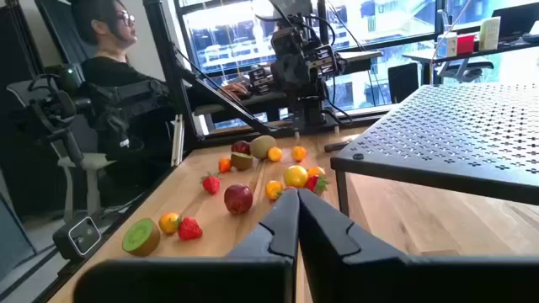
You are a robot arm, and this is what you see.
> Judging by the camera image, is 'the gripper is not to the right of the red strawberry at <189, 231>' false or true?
false
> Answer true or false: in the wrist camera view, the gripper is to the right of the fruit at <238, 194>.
true
